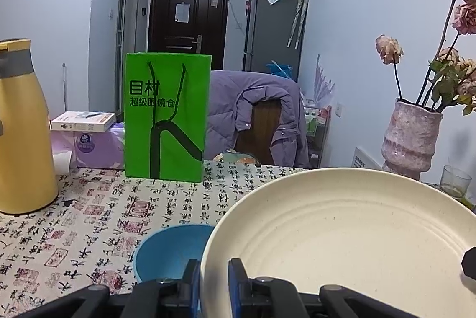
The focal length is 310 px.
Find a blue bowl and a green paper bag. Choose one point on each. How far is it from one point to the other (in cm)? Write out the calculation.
Blue bowl: at (162, 255), depth ≈ 39.3 cm
Green paper bag: at (167, 89), depth ≈ 61.6 cm
Offset in the image plane ≈ 29.2 cm
Depth offset = 61.6 − 39.3 = 22.3 cm
Distance = √(offset in the image plane² + depth offset²) = √(29.2² + 22.3²) = 36.7 cm
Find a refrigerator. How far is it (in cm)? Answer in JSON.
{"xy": [269, 22], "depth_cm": 283.9}
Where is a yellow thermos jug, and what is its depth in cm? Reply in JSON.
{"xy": [13, 111], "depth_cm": 44.0}
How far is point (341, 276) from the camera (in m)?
0.18
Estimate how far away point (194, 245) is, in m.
0.41
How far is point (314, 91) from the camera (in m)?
2.51
